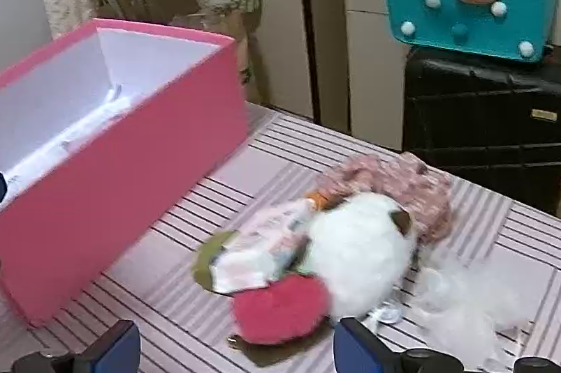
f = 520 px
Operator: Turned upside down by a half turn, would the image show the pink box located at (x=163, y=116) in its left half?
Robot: no
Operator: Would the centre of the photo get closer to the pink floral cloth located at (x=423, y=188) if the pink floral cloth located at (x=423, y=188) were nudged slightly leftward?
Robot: yes
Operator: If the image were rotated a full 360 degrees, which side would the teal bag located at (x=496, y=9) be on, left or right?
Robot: right
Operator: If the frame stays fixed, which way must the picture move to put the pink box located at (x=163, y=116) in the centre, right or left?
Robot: right
